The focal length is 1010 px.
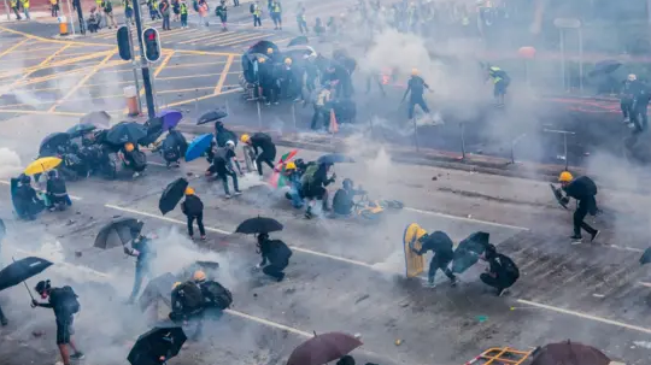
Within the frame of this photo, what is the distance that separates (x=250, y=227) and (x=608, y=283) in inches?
223

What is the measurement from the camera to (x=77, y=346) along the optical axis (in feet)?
49.9

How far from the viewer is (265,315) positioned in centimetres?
1561

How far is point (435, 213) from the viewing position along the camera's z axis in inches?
767

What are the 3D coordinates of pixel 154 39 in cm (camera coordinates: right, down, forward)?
(-469, -395, 2777)

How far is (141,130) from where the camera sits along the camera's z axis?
914 inches

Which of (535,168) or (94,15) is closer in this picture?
(535,168)

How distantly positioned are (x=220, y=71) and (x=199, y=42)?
22.9 ft

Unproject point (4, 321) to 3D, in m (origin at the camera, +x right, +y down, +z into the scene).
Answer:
(-5.21, 2.25, 16.35)

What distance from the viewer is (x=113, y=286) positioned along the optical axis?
687 inches

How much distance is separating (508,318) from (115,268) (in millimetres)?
7515

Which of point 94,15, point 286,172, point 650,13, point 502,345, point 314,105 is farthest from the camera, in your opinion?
point 94,15

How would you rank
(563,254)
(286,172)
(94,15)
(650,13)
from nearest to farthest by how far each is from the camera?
(563,254) < (286,172) < (650,13) < (94,15)

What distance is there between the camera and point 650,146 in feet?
72.0

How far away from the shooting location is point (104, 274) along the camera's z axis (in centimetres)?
1808

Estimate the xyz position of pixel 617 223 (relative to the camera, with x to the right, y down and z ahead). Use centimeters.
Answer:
(518, 73, 1777)

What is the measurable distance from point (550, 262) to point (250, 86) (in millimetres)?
16216

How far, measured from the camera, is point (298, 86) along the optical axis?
99.7ft

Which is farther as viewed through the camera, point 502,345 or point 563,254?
point 563,254

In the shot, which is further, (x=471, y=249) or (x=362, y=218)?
(x=362, y=218)

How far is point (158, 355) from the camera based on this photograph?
40.7 ft

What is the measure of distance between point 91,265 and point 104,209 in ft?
11.8

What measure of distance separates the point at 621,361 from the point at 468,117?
13.9m
